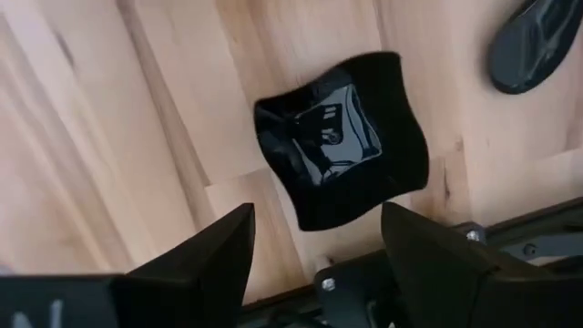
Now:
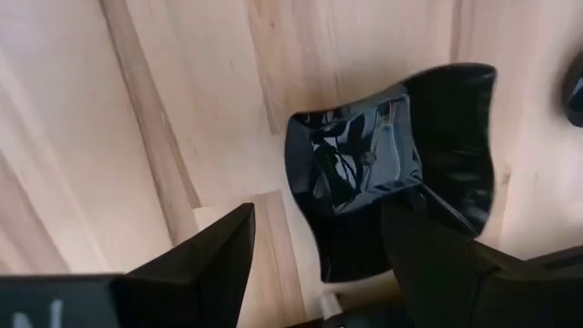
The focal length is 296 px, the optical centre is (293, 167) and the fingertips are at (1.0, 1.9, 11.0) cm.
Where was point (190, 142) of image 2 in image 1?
[198, 136]
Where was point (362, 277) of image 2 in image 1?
[341, 223]
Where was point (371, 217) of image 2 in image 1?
[345, 181]
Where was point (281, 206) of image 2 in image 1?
[270, 179]
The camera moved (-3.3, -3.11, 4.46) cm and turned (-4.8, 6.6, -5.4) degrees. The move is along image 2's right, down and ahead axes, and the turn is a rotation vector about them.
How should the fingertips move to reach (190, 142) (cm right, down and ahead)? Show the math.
Match in image 1: (198, 136)
Lens distortion: small
Corrected for the turn = (198, 136) rotated by (4.8, -6.6, 5.4) degrees = (162, 98)
Parallax in y = 98 - 142 = -44 px
Pixels from centre = 98 - 167 = -69 px
Depth = (focal length * move down - pixels from centre * move ahead) / parallax = (296 * (-3.11) - (-69) * 4.46) / (-44) = (-920.56 - (-307.74)) / (-44) = -612.82 / (-44) = 13.9 cm
Right of the camera = (x - centre x) * depth / focal length = (190 - 293) * 13.9 / 296 = -4.8 cm
Down from the camera = (y - centre y) * depth / focal length = (142 - 167) * 13.9 / 296 = -1.2 cm
Offset = (right, down, depth) - fingertips = (-4.8, -1.2, 13.9) - (1.0, 1.9, 11.0) = (-5.8, -3.1, 2.9) cm
Between the fingers? no
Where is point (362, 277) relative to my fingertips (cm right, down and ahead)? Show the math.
Match in image 1: (341, 223)
Lens distortion: small
Corrected for the turn = (341, 223) rotated by (4.8, -6.6, 5.4) degrees = (302, 200)
Parallax in y = 200 - 277 = -77 px
Pixels from centre = 200 - 167 = 33 px
Depth = (focal length * move down - pixels from centre * move ahead) / parallax = (296 * (-3.11) - 33 * 4.46) / (-77) = (-920.56 - 147.18) / (-77) = -1067.74 / (-77) = 13.9 cm
Right of the camera = (x - centre x) * depth / focal length = (362 - 293) * 13.9 / 296 = 3.2 cm
Down from the camera = (y - centre y) * depth / focal length = (277 - 167) * 13.9 / 296 = 5.2 cm
Offset = (right, down, depth) - fingertips = (3.2, 5.2, 13.9) - (1.0, 1.9, 11.0) = (2.2, 3.3, 2.9) cm
Between the fingers? no
